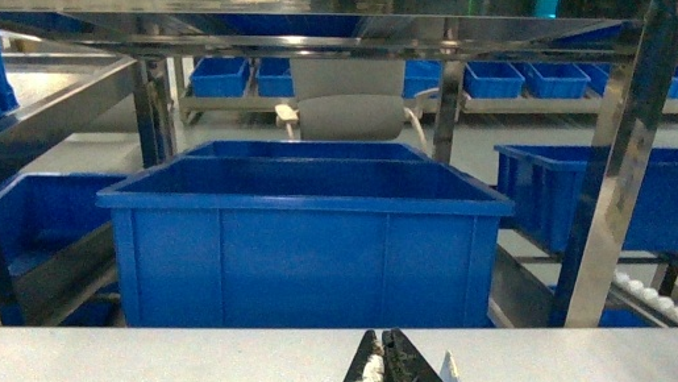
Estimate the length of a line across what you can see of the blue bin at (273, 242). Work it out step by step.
Real size: about 43.0 cm
Edge pixels: (115, 241), (493, 245)
Size in pixels = sqrt((493 - 115)^2 + (245 - 241)^2) = 378 px
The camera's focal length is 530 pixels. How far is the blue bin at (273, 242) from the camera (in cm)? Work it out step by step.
Distance from the camera = focal length * real size / size in pixels = 530 * 43.0 / 378 = 60.3 cm
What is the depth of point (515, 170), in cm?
112.8
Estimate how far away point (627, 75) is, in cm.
46.0
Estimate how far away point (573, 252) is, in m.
0.552
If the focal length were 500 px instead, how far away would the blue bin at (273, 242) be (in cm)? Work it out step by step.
Distance from the camera = focal length * real size / size in pixels = 500 * 43.0 / 378 = 56.9 cm
